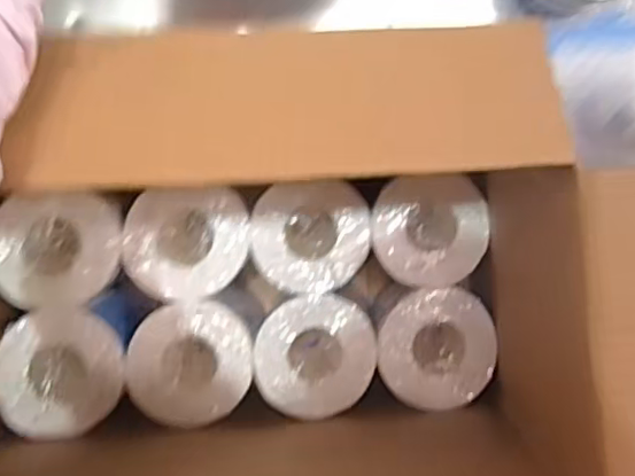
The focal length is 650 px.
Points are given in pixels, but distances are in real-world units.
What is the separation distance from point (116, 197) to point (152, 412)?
0.171 meters

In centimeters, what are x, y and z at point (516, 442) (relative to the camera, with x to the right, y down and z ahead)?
(16.2, 16.1, 54.1)

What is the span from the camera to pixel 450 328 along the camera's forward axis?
21.36 inches

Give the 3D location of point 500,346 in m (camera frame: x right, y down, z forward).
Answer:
(0.152, 0.087, 0.542)

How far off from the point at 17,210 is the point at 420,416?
0.366 metres

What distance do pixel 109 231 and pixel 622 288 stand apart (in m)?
0.391

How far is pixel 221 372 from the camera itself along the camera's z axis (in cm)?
55.8

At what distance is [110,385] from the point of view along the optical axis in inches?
22.06

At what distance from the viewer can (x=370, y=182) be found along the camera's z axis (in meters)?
0.535

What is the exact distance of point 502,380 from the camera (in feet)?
1.783

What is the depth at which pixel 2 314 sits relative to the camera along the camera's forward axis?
56.4 cm

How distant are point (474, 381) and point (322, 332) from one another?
0.430 ft

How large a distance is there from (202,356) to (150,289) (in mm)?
68

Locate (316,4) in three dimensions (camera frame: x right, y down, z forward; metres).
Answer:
(-0.001, -0.274, 0.730)

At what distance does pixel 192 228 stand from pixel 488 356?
0.262 m

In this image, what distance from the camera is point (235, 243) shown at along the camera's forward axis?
547mm

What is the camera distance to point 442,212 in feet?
1.736

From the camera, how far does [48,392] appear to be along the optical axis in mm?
562
